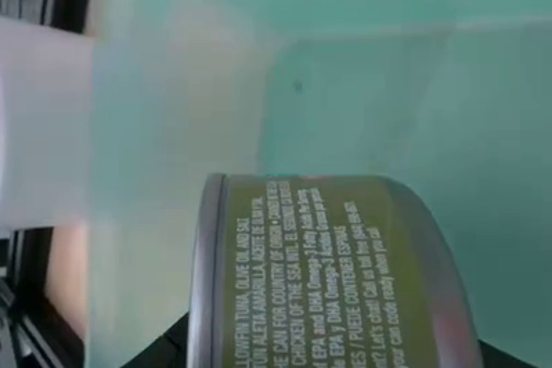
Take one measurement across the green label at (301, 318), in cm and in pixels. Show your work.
True span ~ 2.8 cm
Edge pixels: (223, 318), (430, 318)
Apparent span = 430 - 223 = 207 px
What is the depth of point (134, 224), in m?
0.24
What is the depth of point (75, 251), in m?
0.28
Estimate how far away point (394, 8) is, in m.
0.14
